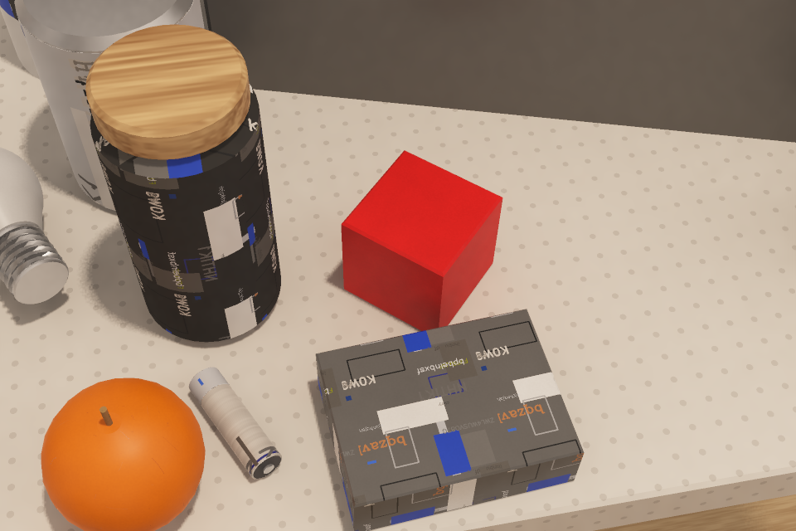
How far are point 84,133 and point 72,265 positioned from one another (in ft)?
0.212

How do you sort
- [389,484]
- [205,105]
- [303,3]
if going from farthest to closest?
[303,3] → [389,484] → [205,105]

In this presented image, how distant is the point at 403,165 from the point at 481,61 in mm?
92

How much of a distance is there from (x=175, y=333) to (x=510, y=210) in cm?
16.9

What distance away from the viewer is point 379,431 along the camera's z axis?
1.312 ft

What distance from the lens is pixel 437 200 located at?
0.439 metres

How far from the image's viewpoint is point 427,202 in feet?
1.438

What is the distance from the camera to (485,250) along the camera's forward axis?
45.8cm

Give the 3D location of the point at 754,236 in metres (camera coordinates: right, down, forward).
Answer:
(0.170, -0.014, 0.494)

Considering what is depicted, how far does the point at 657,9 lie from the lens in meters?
0.473

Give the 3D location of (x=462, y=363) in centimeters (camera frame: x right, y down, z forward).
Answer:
(2.6, 4.0, 41.8)

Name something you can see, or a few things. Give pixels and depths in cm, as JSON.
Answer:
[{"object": "box", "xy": [445, 419], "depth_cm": 40.3}, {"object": "battery", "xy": [235, 422], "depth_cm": 41.5}]

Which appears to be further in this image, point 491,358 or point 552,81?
point 552,81

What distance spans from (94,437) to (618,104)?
1.000 feet

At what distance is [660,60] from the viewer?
497 mm

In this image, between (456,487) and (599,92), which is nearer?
(456,487)

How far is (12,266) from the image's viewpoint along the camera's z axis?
434 millimetres

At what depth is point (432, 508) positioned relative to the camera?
402 millimetres
